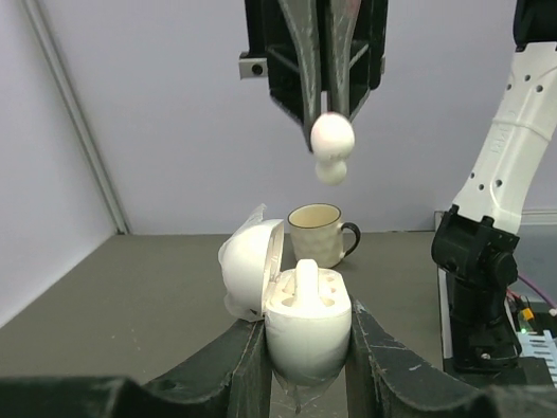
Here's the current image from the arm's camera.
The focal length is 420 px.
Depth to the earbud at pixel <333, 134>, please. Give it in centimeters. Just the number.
14.6
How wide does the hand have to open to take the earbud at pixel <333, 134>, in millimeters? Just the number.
14
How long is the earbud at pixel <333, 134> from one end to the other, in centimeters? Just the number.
2.7
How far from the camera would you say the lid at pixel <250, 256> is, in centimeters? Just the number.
10.9
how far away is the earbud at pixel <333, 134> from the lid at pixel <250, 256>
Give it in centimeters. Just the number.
6.2
